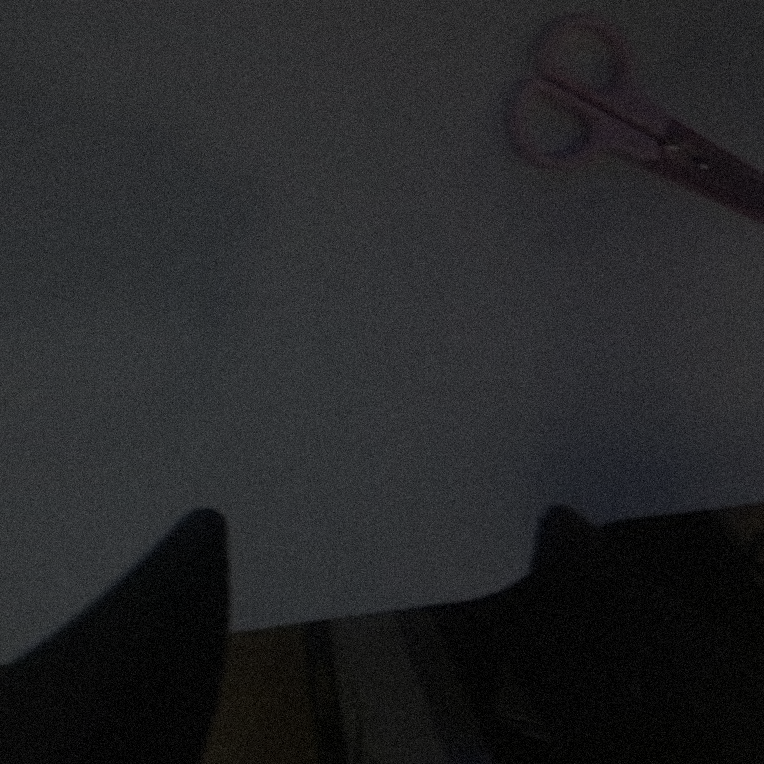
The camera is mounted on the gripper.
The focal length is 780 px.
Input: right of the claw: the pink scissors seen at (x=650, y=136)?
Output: Yes
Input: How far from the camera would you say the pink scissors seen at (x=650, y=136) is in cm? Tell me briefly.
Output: The depth is 28.3 cm.
